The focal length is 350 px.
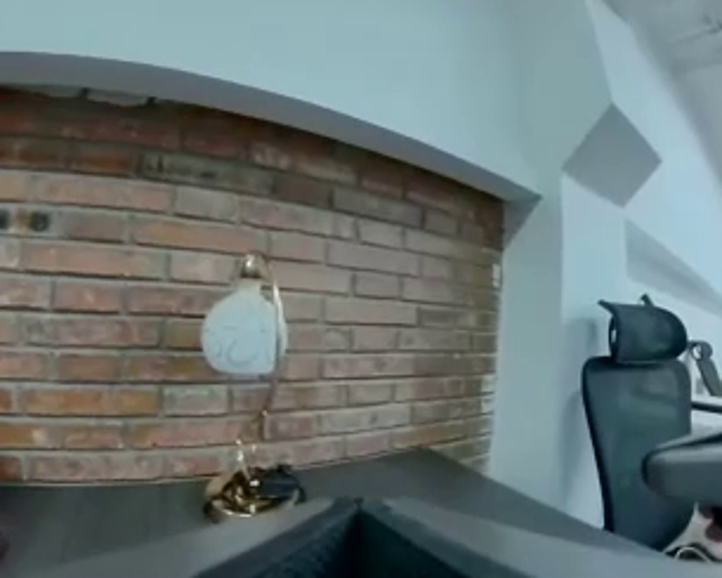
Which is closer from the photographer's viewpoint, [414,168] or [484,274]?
[414,168]

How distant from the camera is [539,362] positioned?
849 mm

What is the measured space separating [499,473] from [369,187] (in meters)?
0.849

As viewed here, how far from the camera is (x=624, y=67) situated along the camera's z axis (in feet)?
2.640

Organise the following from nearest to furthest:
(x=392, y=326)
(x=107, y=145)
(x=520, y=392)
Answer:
1. (x=107, y=145)
2. (x=392, y=326)
3. (x=520, y=392)

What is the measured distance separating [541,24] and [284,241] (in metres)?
0.996

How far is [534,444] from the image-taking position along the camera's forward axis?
0.824 meters

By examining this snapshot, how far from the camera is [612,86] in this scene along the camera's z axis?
730 millimetres

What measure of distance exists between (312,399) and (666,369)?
970mm

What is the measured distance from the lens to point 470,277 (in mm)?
924

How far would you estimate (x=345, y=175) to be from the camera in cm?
75.2

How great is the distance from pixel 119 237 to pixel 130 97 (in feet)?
0.846

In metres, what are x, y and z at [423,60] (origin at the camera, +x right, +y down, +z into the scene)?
(0.134, -0.499, 0.705)

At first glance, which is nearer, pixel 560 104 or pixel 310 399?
pixel 310 399

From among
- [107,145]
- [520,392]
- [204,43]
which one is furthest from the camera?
[520,392]

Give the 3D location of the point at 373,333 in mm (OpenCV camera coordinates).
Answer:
(28, 98, 765)

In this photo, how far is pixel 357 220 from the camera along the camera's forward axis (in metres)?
0.761

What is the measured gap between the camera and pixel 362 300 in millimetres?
755

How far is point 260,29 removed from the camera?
0.529 meters

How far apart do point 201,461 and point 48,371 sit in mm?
308

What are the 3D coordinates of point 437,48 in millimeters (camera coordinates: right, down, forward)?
(172, -552, 731)

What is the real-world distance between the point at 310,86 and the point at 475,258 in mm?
598
